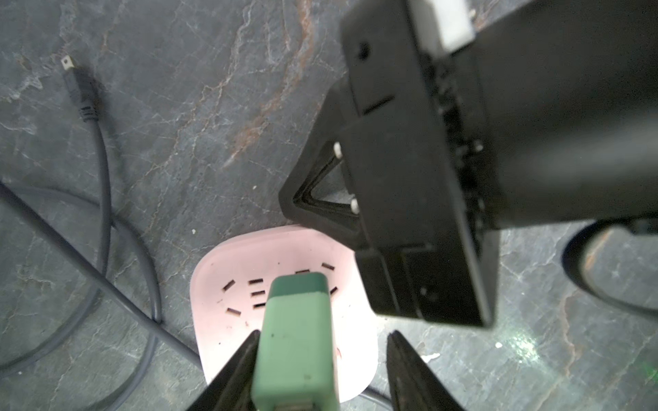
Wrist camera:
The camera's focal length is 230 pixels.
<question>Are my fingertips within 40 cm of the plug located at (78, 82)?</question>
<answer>Yes.</answer>
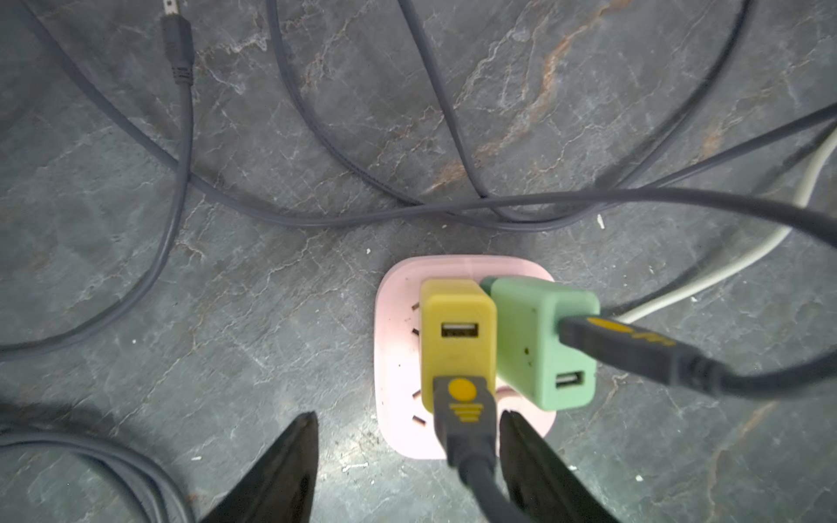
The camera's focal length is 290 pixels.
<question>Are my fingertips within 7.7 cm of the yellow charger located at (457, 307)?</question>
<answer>Yes.</answer>
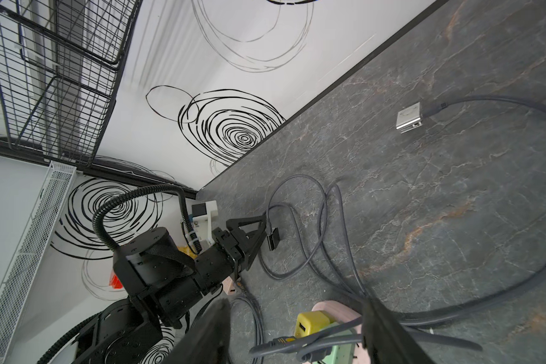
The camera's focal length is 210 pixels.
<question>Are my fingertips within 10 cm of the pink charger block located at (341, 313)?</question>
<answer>No.</answer>
